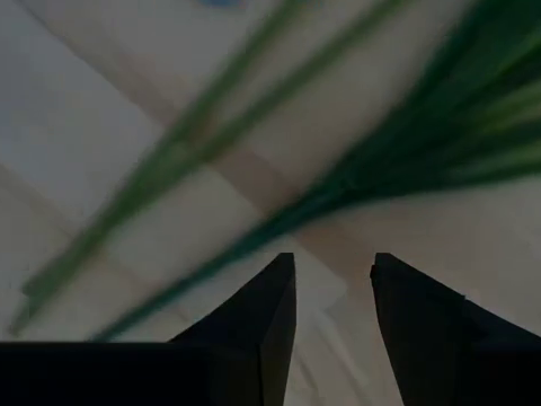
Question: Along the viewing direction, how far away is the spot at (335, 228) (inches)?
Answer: Its depth is about 4.9 in.

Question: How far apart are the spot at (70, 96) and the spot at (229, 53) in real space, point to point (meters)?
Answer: It comes to 0.055 m.

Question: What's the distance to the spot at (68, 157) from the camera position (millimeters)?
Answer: Estimated at 131 mm.

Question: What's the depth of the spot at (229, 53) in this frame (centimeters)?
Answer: I'd say 11.8 cm.

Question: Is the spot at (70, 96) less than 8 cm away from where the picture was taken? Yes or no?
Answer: no

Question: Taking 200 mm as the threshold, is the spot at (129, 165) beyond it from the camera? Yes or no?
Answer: no

